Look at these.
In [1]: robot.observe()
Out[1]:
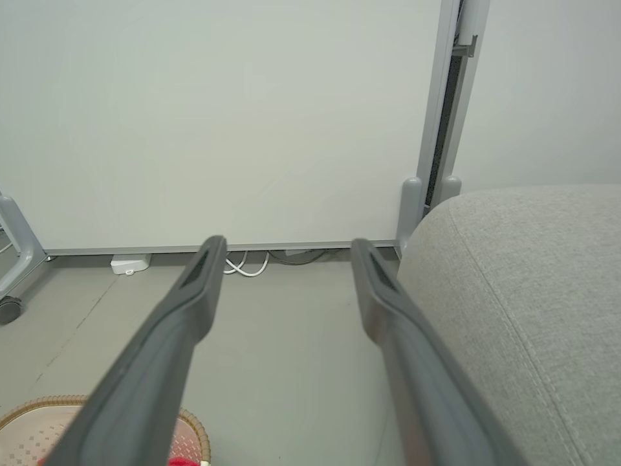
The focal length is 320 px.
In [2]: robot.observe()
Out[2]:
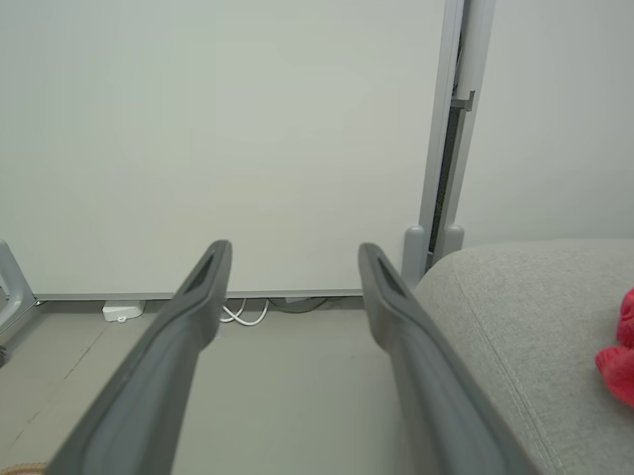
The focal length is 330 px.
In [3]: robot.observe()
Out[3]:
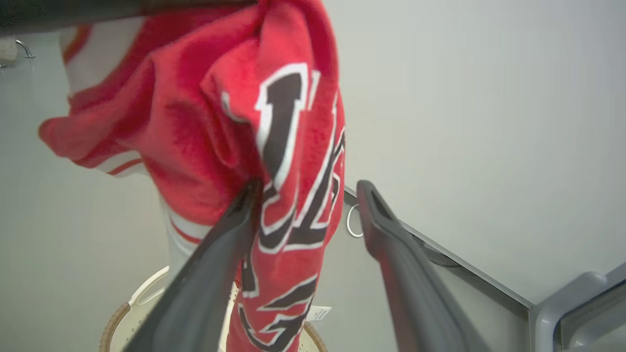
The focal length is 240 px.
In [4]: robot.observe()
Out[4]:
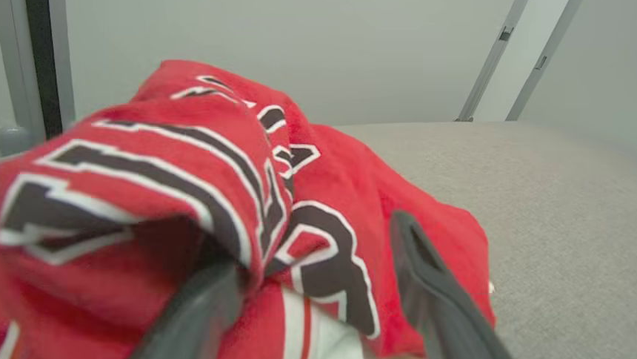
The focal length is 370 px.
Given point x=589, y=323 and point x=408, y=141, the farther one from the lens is point x=408, y=141.
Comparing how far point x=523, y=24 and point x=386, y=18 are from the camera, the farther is point x=523, y=24.
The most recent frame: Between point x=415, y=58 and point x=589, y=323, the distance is 0.78 m.
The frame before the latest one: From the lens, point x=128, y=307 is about 0.35 m away.
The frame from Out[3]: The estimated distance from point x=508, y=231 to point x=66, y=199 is 1.12 m.
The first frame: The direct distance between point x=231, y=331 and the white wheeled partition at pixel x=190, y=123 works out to 0.43 m.
